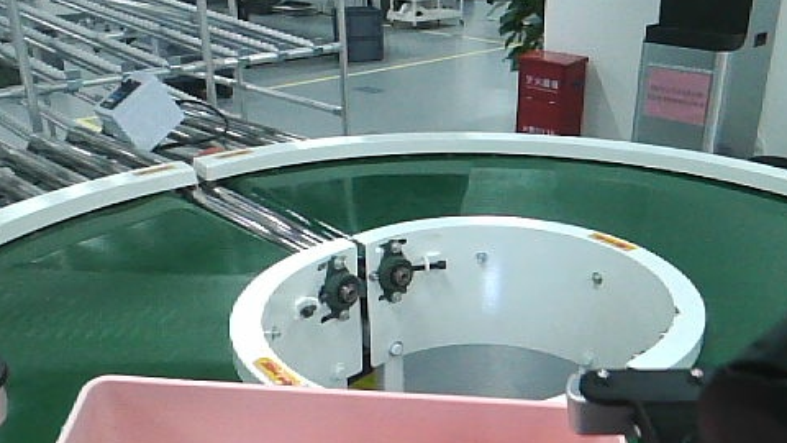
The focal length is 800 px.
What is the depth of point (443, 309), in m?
1.398
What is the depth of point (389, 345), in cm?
137.5
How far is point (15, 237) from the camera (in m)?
1.343
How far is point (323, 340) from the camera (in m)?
1.263
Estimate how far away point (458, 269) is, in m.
1.369
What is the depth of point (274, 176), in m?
1.761
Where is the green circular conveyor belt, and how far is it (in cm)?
(154, 291), 119.4 cm
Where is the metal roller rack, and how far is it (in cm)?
(22, 35), 207.8 cm
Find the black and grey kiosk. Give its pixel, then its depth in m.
(696, 89), 3.320 m
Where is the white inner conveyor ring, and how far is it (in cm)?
(491, 304), 140.8 cm
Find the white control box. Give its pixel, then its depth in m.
(135, 105), 1.995 m
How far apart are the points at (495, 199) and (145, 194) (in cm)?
68.3
